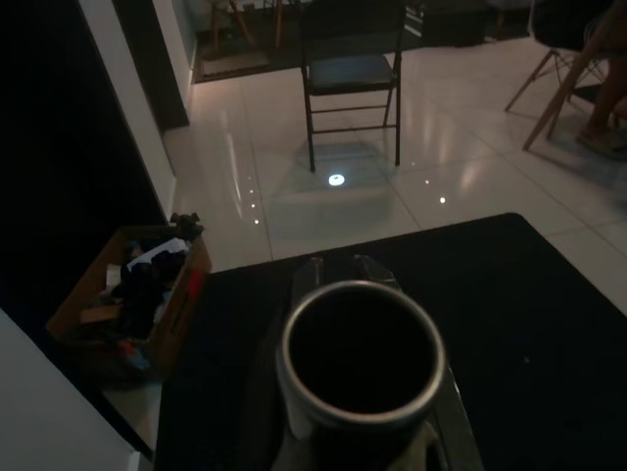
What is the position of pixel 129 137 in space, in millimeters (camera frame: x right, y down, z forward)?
(-511, -281, 1108)

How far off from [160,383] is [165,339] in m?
0.115

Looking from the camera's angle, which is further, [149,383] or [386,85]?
[386,85]

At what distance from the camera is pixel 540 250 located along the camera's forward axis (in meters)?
1.153

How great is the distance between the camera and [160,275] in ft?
3.284

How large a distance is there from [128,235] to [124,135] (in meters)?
0.289

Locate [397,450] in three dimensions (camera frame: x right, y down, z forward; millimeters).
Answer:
(15, 38, 71)

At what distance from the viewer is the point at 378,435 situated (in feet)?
0.223

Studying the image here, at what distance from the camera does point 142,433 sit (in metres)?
0.879

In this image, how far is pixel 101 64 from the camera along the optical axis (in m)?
0.990

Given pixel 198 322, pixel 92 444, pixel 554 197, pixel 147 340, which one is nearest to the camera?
pixel 92 444

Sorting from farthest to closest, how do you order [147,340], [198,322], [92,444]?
[198,322] > [147,340] > [92,444]

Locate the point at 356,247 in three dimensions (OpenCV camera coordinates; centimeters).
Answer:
(13.4, 2.9, 123.0)

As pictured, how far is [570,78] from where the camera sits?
1368 millimetres

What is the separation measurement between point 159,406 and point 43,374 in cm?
37.3

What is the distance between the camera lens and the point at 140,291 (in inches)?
38.51

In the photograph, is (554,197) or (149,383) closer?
(149,383)

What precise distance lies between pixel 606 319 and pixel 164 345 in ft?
3.507

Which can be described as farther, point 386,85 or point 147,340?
point 386,85

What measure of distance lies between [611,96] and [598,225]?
538 mm

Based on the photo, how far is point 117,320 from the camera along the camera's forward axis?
981 mm

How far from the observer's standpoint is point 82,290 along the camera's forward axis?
3.374 feet

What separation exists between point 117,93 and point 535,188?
1363 mm
